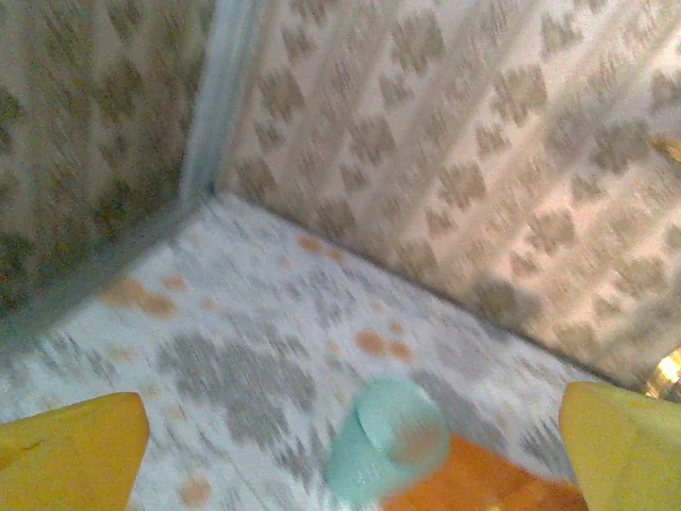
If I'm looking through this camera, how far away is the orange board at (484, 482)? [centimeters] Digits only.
39.0
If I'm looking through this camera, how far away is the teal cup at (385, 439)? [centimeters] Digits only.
34.7
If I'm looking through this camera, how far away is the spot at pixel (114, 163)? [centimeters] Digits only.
45.9
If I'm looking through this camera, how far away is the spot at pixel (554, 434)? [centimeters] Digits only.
50.2
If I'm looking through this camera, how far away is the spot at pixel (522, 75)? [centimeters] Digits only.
49.6
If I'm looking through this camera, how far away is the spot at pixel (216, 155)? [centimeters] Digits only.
62.6
